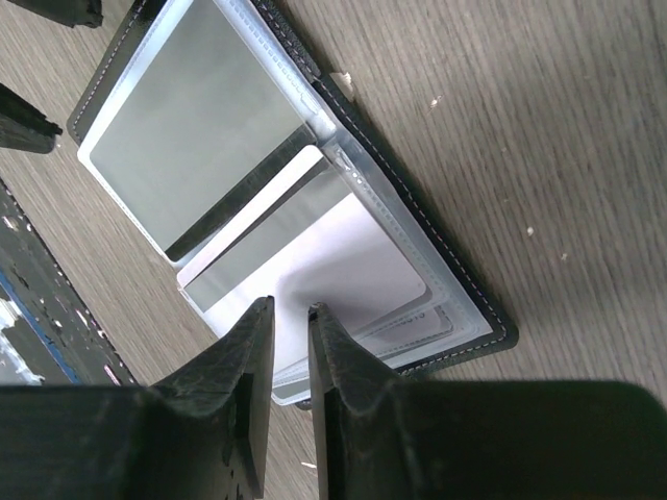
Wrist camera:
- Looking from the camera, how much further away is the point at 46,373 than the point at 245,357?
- 20.1 centimetres.
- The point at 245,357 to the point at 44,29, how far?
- 15.8 centimetres.
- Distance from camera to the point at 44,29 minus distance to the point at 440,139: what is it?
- 3.5 centimetres.
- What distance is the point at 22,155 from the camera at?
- 20.3 centimetres.
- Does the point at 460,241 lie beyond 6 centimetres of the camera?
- Yep.
